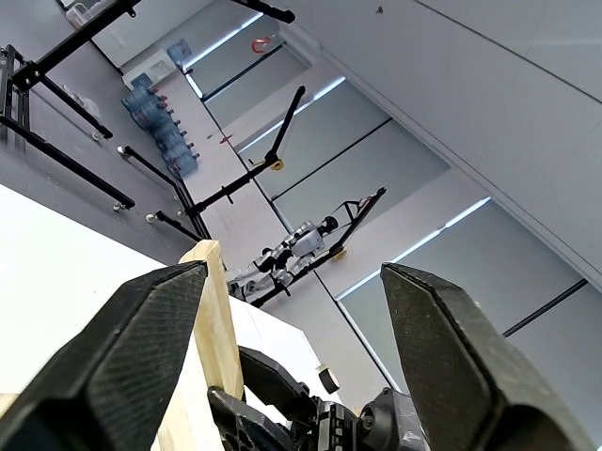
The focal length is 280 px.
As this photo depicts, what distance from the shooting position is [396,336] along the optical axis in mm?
91

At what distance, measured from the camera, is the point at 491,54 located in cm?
194.7

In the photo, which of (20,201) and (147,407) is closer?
(147,407)

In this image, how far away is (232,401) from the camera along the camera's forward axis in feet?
0.584

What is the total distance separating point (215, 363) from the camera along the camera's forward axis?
0.577 feet

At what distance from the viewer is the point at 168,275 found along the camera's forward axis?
0.078m

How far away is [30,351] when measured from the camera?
26.7cm

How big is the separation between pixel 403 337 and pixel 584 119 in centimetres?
240.9

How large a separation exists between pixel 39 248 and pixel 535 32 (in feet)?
8.066

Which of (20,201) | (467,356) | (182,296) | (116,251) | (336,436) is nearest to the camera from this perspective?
(467,356)

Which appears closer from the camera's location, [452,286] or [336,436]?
[452,286]

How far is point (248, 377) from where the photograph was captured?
22.5 centimetres

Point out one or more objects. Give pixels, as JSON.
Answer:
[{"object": "crossbar", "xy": [218, 320]}]

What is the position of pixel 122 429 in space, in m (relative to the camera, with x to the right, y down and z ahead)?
(-0.035, 0.036, 0.056)

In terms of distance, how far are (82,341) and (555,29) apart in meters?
2.400

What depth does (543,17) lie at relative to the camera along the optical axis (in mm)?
1555

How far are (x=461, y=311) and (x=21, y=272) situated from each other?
417 millimetres

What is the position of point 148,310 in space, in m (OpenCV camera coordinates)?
(-0.035, 0.015, 0.065)
